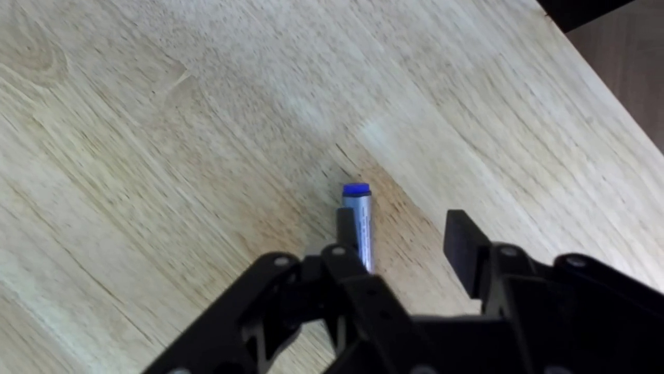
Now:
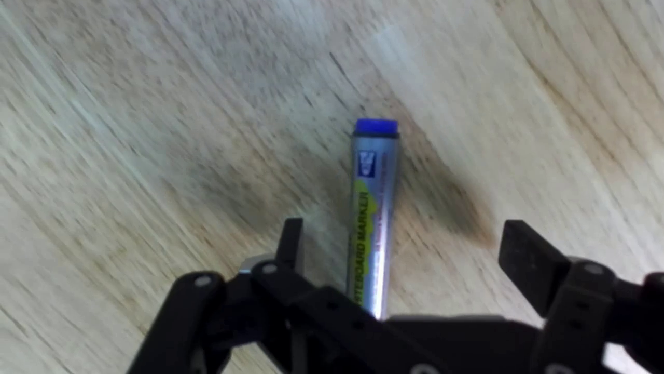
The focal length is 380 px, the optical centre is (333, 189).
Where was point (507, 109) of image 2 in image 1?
[452, 167]
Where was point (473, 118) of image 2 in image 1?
[431, 174]
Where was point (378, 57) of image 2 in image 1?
[366, 143]
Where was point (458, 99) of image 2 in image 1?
[420, 164]
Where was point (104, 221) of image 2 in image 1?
[200, 262]
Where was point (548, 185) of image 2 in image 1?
[486, 213]
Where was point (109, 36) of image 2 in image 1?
[198, 147]
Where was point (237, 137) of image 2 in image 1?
[281, 201]
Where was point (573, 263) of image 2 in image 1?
on the gripper
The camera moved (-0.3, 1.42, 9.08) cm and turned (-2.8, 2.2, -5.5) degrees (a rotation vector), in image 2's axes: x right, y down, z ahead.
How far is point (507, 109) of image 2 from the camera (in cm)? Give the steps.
Match in image 1: (452, 167)
Lens distortion: small
With the camera's turn undone = (452, 167) rotated by (2.8, -2.2, 5.5) degrees = (439, 159)
Parallax in x = 439 - 507 = -68 px
Pixels from centre = 439 - 333 = 106 px
Depth = (focal length * move right - pixels from centre * move ahead) / parallax = (380 * (-0.3) - 106 * 9.08) / (-68) = (-114 - 962.48) / (-68) = -1076.48 / (-68) = 15.8 cm
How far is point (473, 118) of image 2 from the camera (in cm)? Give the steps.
Match in image 1: (431, 174)
Lens distortion: small
With the camera's turn undone = (431, 174) rotated by (2.8, -2.2, 5.5) degrees = (418, 164)
Parallax in x = 418 - 473 = -55 px
Pixels from centre = 418 - 333 = 85 px
Depth = (focal length * move right - pixels from centre * move ahead) / parallax = (380 * (-0.3) - 85 * 9.08) / (-55) = (-114 - 771.8) / (-55) = -885.8 / (-55) = 16.1 cm
